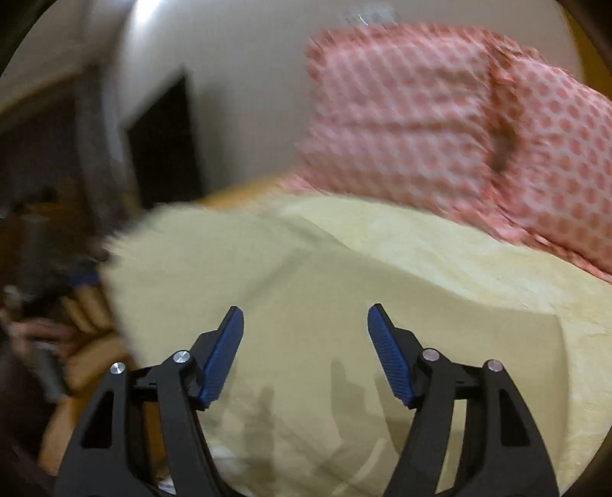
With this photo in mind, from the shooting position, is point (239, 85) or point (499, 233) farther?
point (239, 85)

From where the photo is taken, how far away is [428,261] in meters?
0.263

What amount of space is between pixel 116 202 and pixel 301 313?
2763 mm

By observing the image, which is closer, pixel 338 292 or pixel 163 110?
pixel 338 292

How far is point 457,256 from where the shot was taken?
0.864 ft

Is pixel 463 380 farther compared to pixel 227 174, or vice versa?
pixel 227 174

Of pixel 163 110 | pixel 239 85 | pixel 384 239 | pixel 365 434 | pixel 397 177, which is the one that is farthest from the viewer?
pixel 163 110

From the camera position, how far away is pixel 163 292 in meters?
0.245

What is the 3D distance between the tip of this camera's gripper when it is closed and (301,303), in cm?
9.2

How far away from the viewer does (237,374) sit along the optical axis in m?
0.155

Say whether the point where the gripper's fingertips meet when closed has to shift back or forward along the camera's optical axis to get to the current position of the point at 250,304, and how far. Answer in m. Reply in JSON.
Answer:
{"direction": "forward", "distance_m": 0.097}

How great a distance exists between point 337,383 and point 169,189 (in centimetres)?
128.5

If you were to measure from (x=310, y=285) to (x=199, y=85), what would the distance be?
1.218 metres

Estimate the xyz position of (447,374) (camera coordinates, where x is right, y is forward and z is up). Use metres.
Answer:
(0.047, 0.061, -0.042)

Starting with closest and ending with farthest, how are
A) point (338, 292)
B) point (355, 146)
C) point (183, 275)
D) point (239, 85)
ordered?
point (338, 292), point (183, 275), point (355, 146), point (239, 85)

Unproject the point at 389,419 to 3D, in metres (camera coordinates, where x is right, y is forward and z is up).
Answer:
(0.052, 0.112, -0.106)

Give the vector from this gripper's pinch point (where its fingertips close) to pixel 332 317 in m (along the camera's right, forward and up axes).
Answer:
(0.022, 0.072, -0.023)

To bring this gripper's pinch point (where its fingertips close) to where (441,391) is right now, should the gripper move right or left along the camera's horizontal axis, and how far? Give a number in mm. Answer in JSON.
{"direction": "right", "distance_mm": 41}

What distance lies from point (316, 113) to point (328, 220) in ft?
1.386

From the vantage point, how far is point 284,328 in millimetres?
195

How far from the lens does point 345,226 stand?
1.211 feet

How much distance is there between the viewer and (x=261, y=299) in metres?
0.231

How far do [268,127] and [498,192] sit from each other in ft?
2.420

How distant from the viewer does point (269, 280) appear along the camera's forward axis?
0.845 ft

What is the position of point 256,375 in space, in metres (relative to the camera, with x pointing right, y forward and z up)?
(-0.037, 0.154, -0.093)

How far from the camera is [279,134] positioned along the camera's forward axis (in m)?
0.741

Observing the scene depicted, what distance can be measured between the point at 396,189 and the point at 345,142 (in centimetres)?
15.4
